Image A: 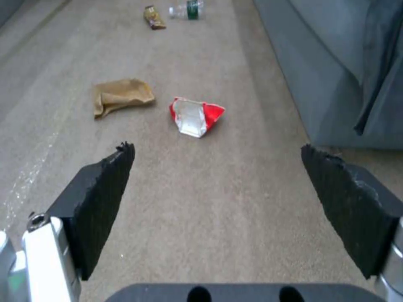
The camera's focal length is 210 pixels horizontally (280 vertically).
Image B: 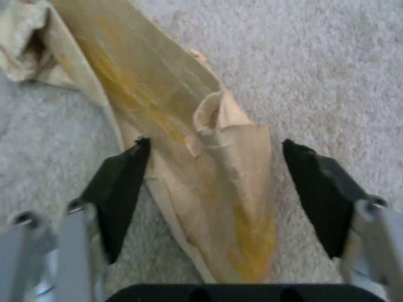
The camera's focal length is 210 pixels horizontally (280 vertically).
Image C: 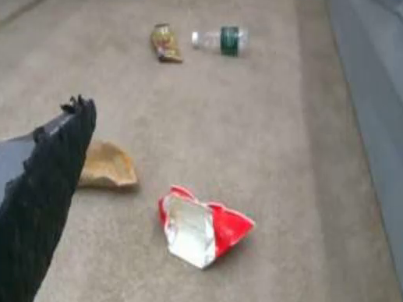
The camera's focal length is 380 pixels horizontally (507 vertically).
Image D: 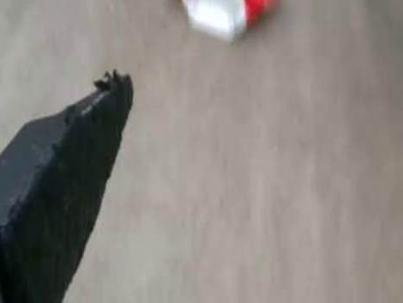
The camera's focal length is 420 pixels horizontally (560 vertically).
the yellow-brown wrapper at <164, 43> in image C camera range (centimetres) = 115
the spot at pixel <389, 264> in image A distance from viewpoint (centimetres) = 7
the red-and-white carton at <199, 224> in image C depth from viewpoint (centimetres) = 58
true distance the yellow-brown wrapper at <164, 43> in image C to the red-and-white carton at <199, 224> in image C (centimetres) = 66
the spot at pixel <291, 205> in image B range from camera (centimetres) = 13
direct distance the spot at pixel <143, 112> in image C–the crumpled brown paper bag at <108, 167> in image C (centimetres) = 23
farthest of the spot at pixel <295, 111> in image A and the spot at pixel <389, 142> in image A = spot at pixel <295, 111> in image A
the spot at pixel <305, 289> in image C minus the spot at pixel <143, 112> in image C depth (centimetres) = -33
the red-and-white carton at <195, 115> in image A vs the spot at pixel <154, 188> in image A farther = red-and-white carton at <195, 115> in image A
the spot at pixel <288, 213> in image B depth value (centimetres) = 12
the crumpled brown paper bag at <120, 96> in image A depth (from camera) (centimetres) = 60
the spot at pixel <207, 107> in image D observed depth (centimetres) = 48
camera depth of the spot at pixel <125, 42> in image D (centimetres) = 54
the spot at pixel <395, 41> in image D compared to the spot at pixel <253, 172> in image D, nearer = spot at pixel <253, 172> in image D
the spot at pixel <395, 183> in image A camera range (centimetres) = 48
